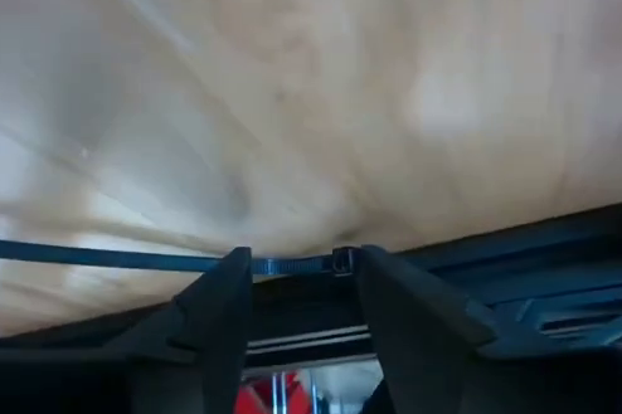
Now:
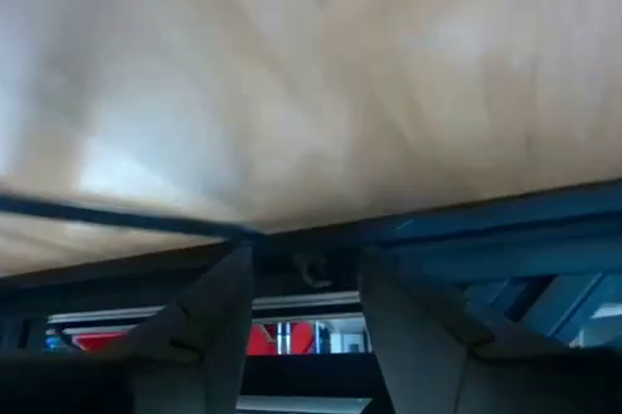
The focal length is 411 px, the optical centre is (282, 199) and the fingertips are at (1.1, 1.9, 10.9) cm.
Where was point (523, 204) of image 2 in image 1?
[476, 244]
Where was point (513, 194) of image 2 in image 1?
[465, 236]
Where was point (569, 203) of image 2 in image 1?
[514, 239]
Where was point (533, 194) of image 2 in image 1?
[484, 233]
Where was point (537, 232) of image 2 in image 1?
[490, 266]
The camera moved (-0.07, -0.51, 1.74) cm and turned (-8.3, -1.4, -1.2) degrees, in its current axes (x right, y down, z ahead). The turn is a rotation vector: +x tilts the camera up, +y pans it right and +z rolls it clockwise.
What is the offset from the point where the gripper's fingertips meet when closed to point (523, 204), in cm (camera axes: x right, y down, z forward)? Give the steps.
In image 1: (476, 244)
Lens distortion: small
Without the rotation = (476, 244) rotated by (8.3, 1.4, 1.2) degrees = (487, 189)
Shift in x = 487 − 523 = -36 px
Pixels from centre = 487 − 282 = 205 px
Depth = (focal length × move right − pixels from centre × move ahead) / shift = (411 × (-0.07) − 205 × 1.74) / (-36) = (-28.77 − 356.7) / (-36) = -385.47 / (-36) = 10.7 cm
Right of the camera = (x − centre x) × depth / focal length = (523 − 282) × 10.7 / 411 = 6.3 cm
Down from the camera = (y − centre y) × depth / focal length = (204 − 199) × 10.7 / 411 = 0.1 cm
Offset = (right, down, depth) − fingertips = (6.3, 0.1, 10.7) − (1.1, 1.9, 10.9) = (5.2, -1.8, -0.2) cm
Between the fingers? no
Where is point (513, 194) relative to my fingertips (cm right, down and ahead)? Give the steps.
In image 1: (465, 236)
Lens distortion: small
Without the rotation = (465, 236) rotated by (8.3, 1.4, 1.2) degrees = (476, 180)
Shift in x = 476 − 513 = -37 px
Pixels from centre = 476 − 282 = 194 px
Depth = (focal length × move right − pixels from centre × move ahead) / shift = (411 × (-0.07) − 194 × 1.74) / (-37) = (-28.77 − 337.56) / (-37) = -366.33 / (-37) = 9.9 cm
Right of the camera = (x − centre x) × depth / focal length = (513 − 282) × 9.9 / 411 = 5.6 cm
Down from the camera = (y − centre y) × depth / focal length = (194 − 199) × 9.9 / 411 = -0.1 cm
Offset = (right, down, depth) − fingertips = (5.6, -0.1, 9.9) − (1.1, 1.9, 10.9) = (4.5, -2.0, -1.0) cm
Between the fingers? no
